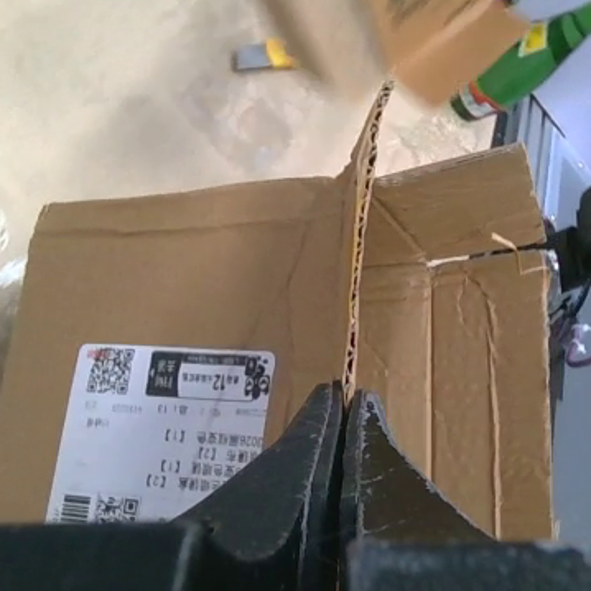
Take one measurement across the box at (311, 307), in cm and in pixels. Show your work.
True size ≈ 20.9 cm
Edges: (22, 299), (545, 315)
Size in pixels = √((545 − 22)² + (315 − 299)²) = 523 px
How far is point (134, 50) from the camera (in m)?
0.41
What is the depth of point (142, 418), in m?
0.20
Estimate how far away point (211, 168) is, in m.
0.43
